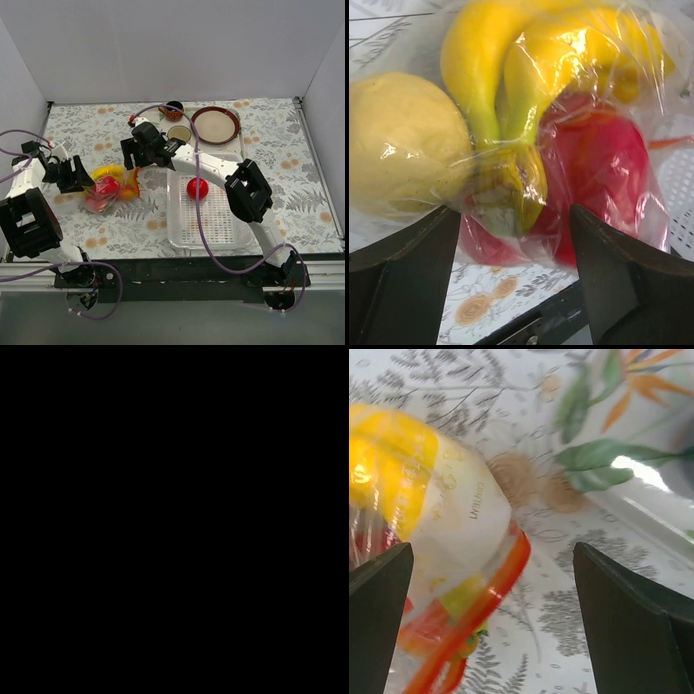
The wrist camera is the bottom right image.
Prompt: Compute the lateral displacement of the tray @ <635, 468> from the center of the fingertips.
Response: 8.9 cm right

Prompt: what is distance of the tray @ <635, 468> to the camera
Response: 21.4 cm

